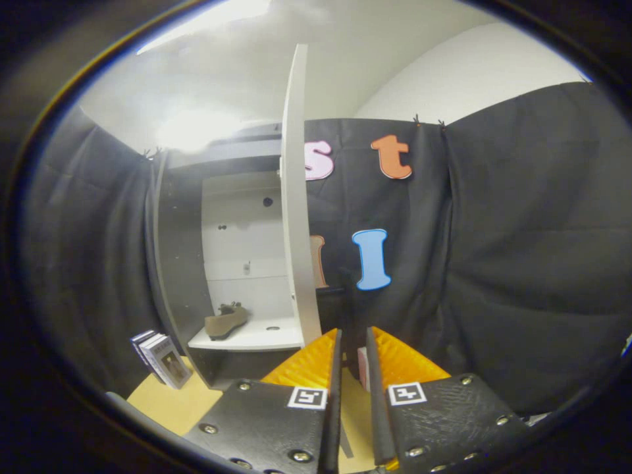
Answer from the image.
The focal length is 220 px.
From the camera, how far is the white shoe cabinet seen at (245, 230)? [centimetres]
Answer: Depth: 76.8 cm.
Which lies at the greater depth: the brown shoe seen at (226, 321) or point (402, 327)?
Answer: Point (402, 327) sits farther back.
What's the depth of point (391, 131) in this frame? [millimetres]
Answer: About 983 mm from the camera.
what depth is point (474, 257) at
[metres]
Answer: The camera is 0.726 m from point (474, 257).
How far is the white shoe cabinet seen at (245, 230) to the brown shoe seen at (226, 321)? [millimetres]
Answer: The distance is about 379 mm.
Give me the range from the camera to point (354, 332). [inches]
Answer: Depth: 36.4 in.
